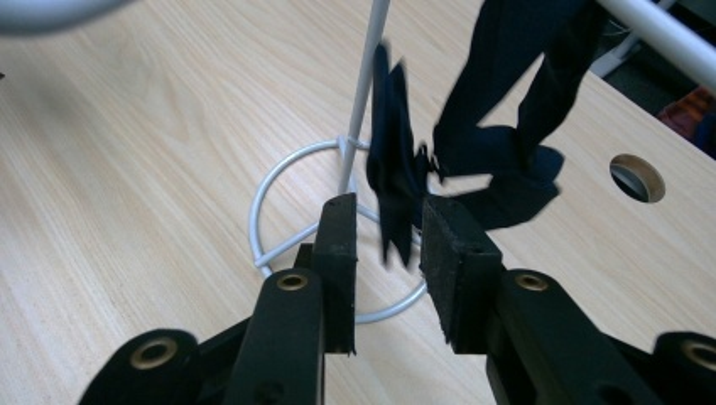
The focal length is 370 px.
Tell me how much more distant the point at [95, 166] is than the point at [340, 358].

~3.6 cm

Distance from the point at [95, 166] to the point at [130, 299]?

~10.2 cm

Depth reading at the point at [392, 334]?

~22.8 cm

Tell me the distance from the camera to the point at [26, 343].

~20.0 cm

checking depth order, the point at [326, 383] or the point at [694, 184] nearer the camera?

The point at [326, 383]

